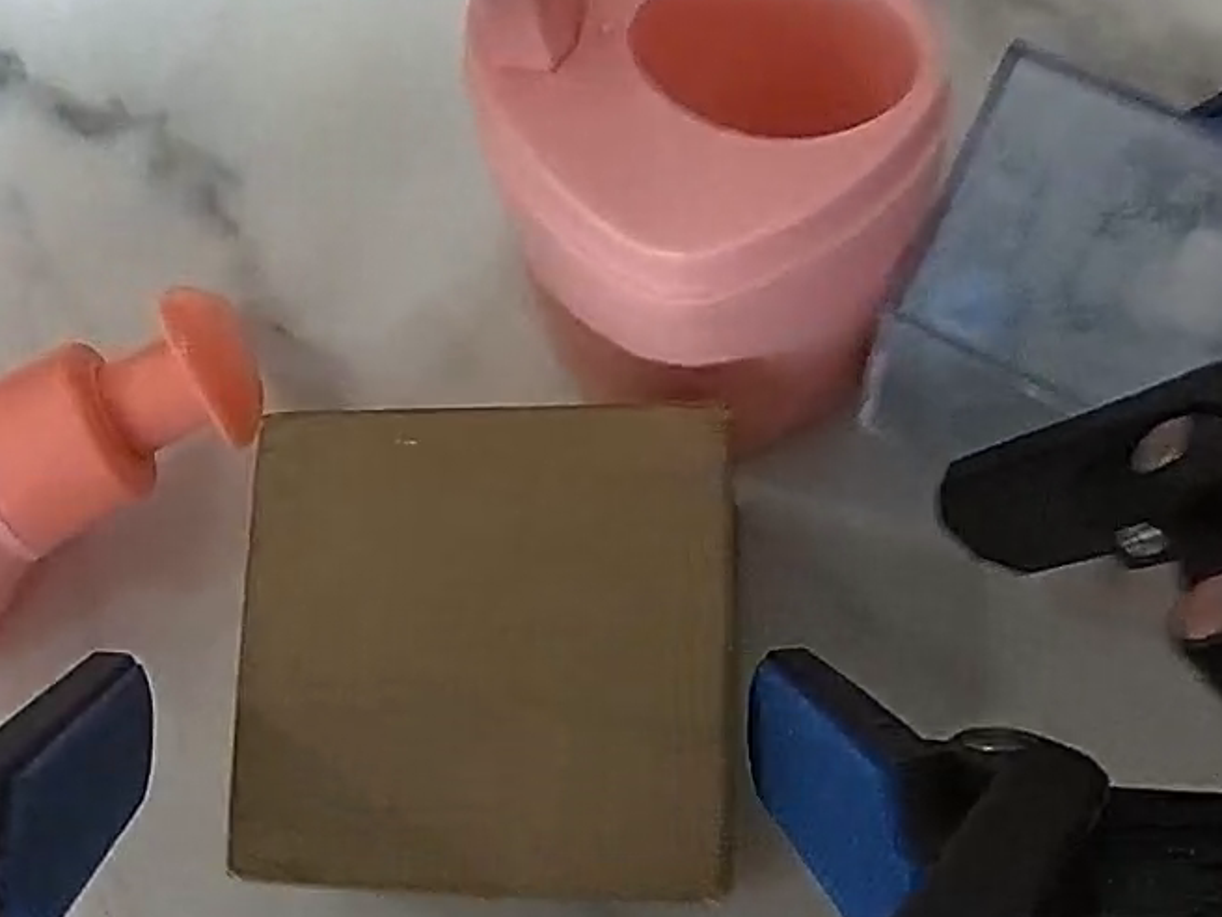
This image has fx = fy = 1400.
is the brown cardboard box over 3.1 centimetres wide Yep
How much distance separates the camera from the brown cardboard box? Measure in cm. 15.5
